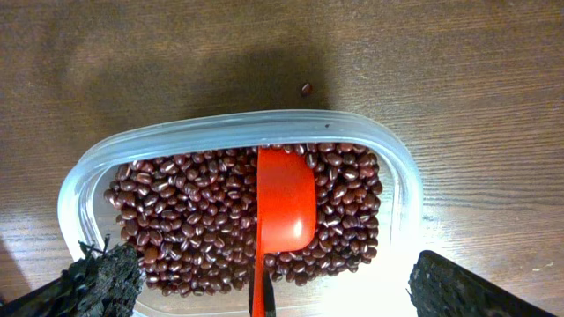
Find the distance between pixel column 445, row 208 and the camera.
About 21.6 cm
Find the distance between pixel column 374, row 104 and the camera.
About 18.3 cm
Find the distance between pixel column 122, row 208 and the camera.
About 14.5 cm
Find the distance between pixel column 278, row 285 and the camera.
About 24.0 cm
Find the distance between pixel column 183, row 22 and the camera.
About 16.3 cm
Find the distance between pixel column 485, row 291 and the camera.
About 6.5 cm
